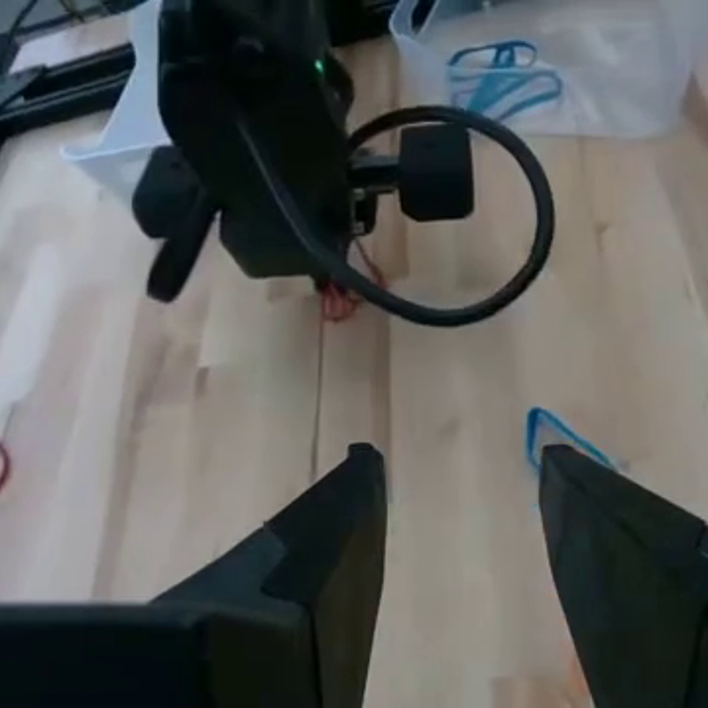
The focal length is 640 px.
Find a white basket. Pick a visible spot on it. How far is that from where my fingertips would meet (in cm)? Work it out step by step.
Where the fingertips would meet: at (466, 471), depth ≈ 11.0 cm
White basket: at (618, 46), depth ≈ 47.0 cm
Forward = object depth − fingertip depth = 47.0 − 11.0 = 36.0 cm
Right of the fingertips ≈ 14.7 cm
Down from the fingertips ≈ -25.2 cm
Straight-line distance = √(forward² + right² + down²) = √(36.0² + 14.7² + (-25.2)²) = 46.3 cm
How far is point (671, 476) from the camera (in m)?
0.305
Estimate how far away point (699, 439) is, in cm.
31.1
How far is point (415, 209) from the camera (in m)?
0.334
